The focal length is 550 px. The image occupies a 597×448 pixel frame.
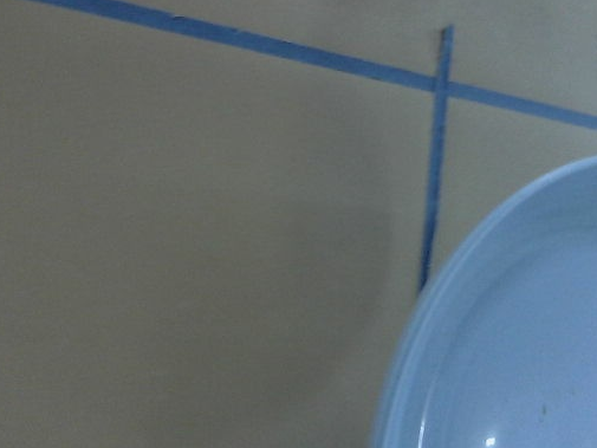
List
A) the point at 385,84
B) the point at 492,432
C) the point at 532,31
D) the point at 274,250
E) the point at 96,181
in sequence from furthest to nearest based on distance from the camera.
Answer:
the point at 532,31 > the point at 385,84 > the point at 274,250 > the point at 96,181 > the point at 492,432

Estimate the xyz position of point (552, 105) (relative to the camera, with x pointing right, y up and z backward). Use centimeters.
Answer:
(18.9, 8.8, -39.8)

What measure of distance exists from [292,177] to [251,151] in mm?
28

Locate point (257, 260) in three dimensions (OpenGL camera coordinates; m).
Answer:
(-0.023, -0.020, -0.305)

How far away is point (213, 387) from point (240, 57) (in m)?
0.179

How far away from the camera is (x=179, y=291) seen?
0.289 meters

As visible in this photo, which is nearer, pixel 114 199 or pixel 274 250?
pixel 114 199

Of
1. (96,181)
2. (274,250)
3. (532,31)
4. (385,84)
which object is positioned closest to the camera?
(96,181)

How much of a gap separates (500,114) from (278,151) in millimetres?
165

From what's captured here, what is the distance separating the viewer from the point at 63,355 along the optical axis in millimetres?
269

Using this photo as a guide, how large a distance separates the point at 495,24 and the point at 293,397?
28.3cm

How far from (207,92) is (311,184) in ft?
0.253

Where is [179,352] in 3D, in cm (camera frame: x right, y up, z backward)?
(-6.1, -6.6, -28.9)

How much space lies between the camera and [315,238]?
1.043 feet

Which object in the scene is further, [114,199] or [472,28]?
[472,28]

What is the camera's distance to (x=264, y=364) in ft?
0.999

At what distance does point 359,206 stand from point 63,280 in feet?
0.541

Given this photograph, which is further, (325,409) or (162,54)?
(325,409)

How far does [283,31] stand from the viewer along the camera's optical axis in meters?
0.311

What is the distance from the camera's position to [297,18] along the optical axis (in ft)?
1.031

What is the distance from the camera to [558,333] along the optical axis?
0.201m

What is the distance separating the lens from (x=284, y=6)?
0.312 meters

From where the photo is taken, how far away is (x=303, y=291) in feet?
1.030
